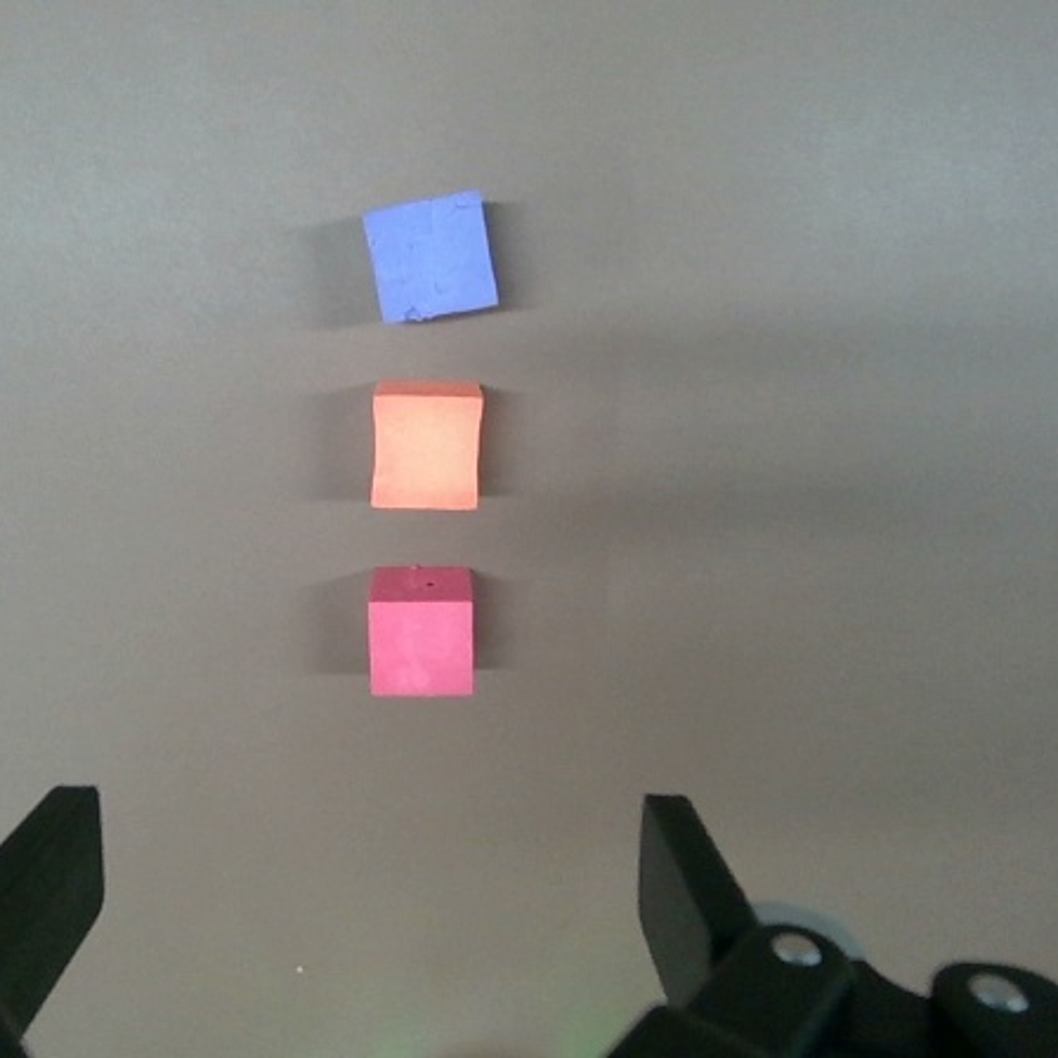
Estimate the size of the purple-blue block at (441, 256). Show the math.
Physical size ≈ 6.0 cm
Opposite edges: (373, 270), (487, 248)
Apparent size = sqrt((487 - 373)^2 + (270 - 248)^2) = 116 px
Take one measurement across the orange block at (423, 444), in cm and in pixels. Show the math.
Physical size ≈ 5.7 cm
Opposite edges: (375, 444), (479, 446)
Apparent size = sqrt((479 - 375)^2 + (446 - 444)^2) = 104 px
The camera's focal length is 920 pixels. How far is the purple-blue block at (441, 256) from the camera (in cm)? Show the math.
Depth = focal length * physical size / apparent size = 920 * 6.0 / 116 = 47.6 cm
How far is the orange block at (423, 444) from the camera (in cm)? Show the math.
Depth = focal length * physical size / apparent size = 920 * 5.7 / 104 = 50.4 cm
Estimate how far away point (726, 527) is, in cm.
57.4
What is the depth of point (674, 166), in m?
0.521
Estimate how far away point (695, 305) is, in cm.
54.0
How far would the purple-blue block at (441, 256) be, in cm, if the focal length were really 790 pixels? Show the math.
Depth = focal length * physical size / apparent size = 790 * 6.0 / 116 = 40.9 cm
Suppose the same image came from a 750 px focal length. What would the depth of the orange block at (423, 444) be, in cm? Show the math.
Depth = focal length * physical size / apparent size = 750 * 5.7 / 104 = 41.1 cm
